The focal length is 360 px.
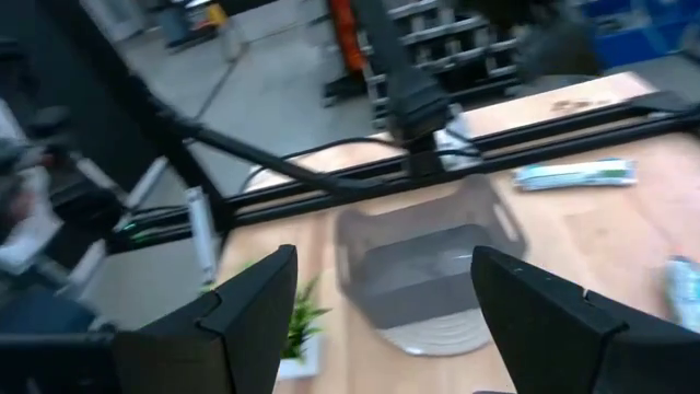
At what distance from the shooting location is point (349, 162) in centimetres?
66.9

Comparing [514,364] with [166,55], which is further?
[166,55]

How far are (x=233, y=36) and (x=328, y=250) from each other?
5001 millimetres

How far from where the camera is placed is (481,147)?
57.1 centimetres

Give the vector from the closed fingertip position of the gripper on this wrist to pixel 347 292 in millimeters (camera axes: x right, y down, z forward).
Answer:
(-16, 80, 266)

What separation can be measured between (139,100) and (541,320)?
54.3 cm

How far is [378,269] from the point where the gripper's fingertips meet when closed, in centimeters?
37.1

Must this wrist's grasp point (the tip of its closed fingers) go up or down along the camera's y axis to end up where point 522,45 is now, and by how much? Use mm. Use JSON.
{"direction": "up", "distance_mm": 142}

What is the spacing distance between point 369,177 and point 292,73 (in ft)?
10.176

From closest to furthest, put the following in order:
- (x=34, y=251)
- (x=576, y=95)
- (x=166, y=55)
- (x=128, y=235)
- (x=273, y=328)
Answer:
(x=273, y=328), (x=576, y=95), (x=128, y=235), (x=34, y=251), (x=166, y=55)

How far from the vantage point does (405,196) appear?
562mm

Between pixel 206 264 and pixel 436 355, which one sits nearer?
pixel 436 355

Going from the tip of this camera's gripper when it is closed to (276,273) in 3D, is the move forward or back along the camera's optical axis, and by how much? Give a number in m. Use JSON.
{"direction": "back", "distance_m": 0.026}

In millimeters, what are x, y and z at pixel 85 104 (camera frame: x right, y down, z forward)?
(-1792, -639, 2354)

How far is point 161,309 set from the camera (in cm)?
178.6

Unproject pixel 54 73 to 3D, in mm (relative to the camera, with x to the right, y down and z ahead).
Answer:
(-1827, -770, 2145)

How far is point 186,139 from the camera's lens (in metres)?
0.521

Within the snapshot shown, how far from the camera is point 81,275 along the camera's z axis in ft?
6.946

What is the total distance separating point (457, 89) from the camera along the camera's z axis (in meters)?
2.181

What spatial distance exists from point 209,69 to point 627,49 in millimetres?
4099

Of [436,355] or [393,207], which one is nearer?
[436,355]

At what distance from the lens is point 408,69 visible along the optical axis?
1.609 feet

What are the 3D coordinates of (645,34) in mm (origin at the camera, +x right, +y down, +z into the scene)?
(1637, -922, 1957)

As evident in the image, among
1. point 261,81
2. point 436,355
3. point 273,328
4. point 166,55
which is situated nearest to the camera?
point 273,328

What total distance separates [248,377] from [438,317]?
365 millimetres

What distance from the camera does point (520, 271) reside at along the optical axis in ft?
0.278

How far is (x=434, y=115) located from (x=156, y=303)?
1.867 metres
